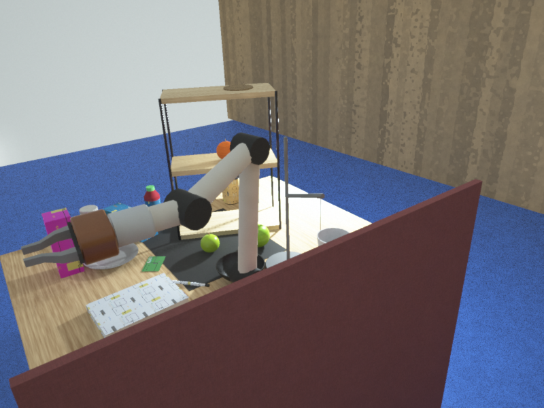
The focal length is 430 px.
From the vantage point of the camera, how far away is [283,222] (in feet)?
5.17

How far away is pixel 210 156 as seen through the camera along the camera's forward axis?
1.51 m

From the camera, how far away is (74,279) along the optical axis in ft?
4.23

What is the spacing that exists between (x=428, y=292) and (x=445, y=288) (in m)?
0.09

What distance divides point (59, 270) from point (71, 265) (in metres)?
0.04

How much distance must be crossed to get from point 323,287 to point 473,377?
4.981 ft

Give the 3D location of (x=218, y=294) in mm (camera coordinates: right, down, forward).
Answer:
(-93, 157, 752)

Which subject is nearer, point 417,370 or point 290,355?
point 290,355

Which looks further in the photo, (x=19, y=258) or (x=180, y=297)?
(x=19, y=258)

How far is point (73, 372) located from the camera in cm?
62.8

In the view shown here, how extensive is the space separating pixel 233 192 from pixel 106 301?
698 mm

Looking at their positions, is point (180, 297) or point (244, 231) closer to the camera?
point (244, 231)

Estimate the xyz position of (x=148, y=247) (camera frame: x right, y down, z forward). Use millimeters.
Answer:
(-414, 145, 1446)

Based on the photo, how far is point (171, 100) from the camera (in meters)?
1.29

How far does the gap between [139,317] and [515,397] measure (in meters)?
1.73

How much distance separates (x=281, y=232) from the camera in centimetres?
150.5

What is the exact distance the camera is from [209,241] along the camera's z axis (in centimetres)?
137.0

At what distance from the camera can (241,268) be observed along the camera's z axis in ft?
3.50

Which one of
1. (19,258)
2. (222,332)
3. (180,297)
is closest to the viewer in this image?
(222,332)

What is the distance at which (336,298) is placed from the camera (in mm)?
948

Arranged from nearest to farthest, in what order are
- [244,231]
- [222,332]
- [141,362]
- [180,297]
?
[141,362] < [222,332] < [244,231] < [180,297]

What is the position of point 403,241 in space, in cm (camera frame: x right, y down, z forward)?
(31.5, 9.0, 103.3)

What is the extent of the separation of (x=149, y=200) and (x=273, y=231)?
48.3 centimetres
